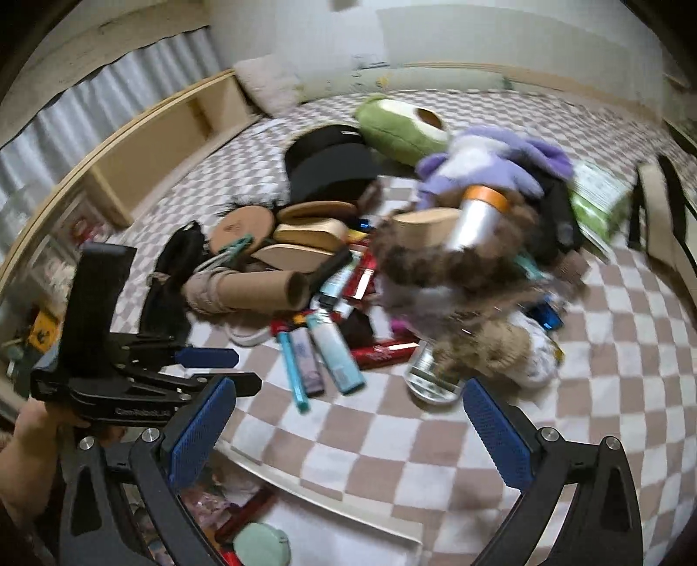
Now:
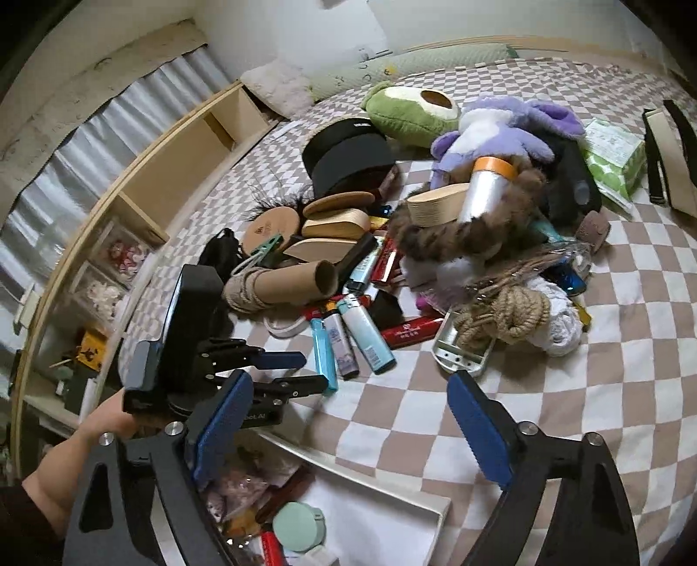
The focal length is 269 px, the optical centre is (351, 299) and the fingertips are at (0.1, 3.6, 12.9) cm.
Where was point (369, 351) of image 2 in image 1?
[338, 371]
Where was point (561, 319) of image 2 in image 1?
[539, 356]
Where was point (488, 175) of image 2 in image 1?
[481, 205]
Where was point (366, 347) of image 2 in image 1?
[335, 366]
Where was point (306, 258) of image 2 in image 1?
[276, 264]
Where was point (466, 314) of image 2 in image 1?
[446, 343]
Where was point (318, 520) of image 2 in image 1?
[283, 543]
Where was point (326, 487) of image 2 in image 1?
[289, 510]
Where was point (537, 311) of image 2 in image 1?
[520, 347]
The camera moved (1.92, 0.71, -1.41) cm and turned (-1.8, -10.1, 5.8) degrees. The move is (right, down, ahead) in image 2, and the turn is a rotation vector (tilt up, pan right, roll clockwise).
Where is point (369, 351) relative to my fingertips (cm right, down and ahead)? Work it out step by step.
In image 1: (338, 371)
Lens distortion: small
With the camera's turn undone = (338, 371) rotated by (1.8, 10.1, -5.8) degrees = (392, 361)
Parallax in x = 392 − 369 = 23 px
Pixels from centre = 392 − 351 = 41 px
Depth = (focal length × move right − pixels from centre × move ahead) ÷ parallax = (269 × 1.92 − 41 × (-1.41)) ÷ 23 = (516.48 − (-57.81)) ÷ 23 = 574.29 ÷ 23 = 25.0 cm
Right of the camera = (x − centre x) × depth ÷ focal length = (369 − 351) × 25.0 ÷ 269 = 1.7 cm
Down from the camera = (y − centre y) × depth ÷ focal length = (351 − 299) × 25.0 ÷ 269 = 4.8 cm
Offset = (right, down, depth) − fingertips = (1.7, 4.8, 25.0) − (0.1, 3.6, 12.9) = (1.6, 1.2, 12.1) cm
Would the fingertips close on that exact spot? no
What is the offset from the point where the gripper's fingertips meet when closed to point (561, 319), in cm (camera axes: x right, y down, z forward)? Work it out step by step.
In image 1: (539, 356)
Lens distortion: noticeable, but triangulation still works here
With the camera's turn undone = (539, 356) rotated by (1.8, 10.1, -5.8) degrees = (625, 331)
Parallax in x = 625 − 561 = 64 px
Pixels from centre = 625 − 351 = 274 px
Depth = (focal length × move right − pixels from centre × move ahead) ÷ parallax = (269 × 1.92 − 274 × (-1.41)) ÷ 64 = (516.48 − (-386.34)) ÷ 64 = 902.82 ÷ 64 = 14.1 cm
Right of the camera ≈ 14.2 cm
Down from the camera ≈ 1.4 cm
Offset = (right, down, depth) − fingertips = (14.2, 1.4, 14.1) − (0.1, 3.6, 12.9) = (14.1, -2.2, 1.2) cm
Would the fingertips close on that exact spot? no
